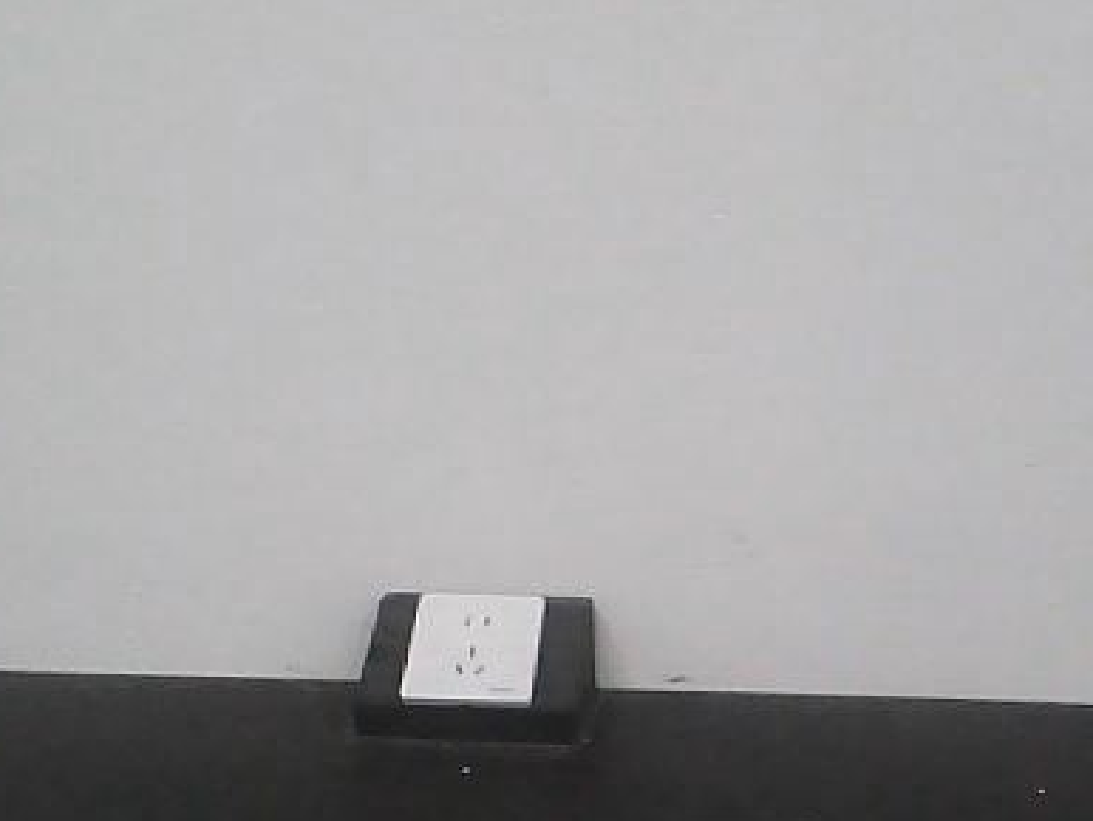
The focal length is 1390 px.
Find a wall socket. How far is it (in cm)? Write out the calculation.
Pixel: (474, 646)
Edge pixels: (407, 646), (538, 651)
Size in the image = √((538 − 407)² + (651 − 646)²) = 131 px
True size ≈ 8.4 cm
Depth = focal length × true size ÷ size in the image = 1390 × 8.4 ÷ 131 = 89.1 cm
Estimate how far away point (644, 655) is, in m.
0.94
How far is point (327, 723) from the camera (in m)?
0.90
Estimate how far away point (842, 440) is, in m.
0.88
